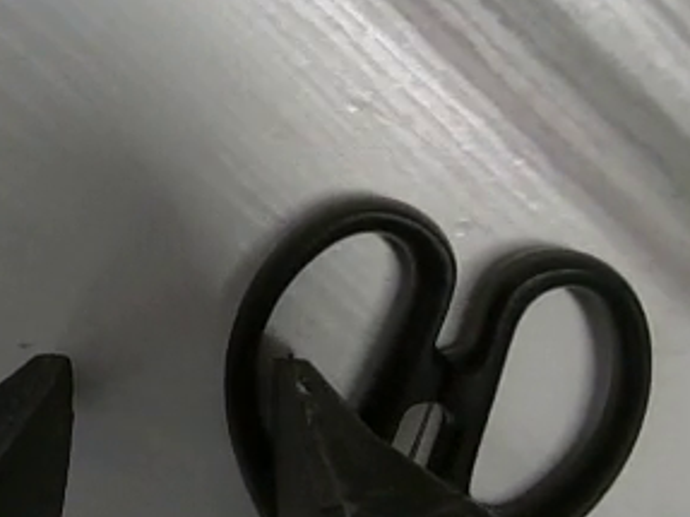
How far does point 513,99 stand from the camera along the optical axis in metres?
0.15

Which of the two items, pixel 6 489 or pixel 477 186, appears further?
pixel 477 186

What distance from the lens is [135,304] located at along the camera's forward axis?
0.15 m

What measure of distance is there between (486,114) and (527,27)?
0.01m

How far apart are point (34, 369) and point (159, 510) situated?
0.04 metres

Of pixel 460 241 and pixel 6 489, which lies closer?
pixel 6 489

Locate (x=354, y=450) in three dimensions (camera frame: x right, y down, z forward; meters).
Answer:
(0.001, 0.021, 0.102)

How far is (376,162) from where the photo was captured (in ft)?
0.48

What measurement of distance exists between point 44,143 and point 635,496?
11.3cm

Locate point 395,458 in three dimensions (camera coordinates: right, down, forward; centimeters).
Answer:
(0.5, 2.1, 10.2)

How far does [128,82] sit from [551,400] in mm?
85

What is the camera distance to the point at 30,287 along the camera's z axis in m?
0.14

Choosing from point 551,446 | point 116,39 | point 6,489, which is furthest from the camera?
point 551,446

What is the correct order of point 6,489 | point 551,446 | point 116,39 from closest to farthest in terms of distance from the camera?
point 6,489, point 116,39, point 551,446

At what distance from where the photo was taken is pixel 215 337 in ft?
0.49

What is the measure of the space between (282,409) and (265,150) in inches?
1.60

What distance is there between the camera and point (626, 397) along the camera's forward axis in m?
0.16

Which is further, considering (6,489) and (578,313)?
(578,313)

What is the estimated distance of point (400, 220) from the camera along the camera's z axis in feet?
0.48

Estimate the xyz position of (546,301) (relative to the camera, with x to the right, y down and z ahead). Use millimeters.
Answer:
(31, 7, 155)

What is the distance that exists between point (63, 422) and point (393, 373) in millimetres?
52

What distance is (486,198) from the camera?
150 millimetres

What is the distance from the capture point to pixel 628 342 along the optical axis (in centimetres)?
15.5
